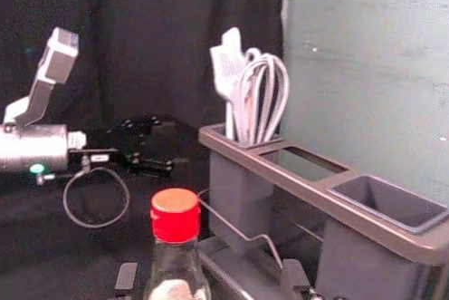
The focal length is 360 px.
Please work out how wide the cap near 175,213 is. 30 millimetres
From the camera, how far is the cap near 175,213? 206 millimetres
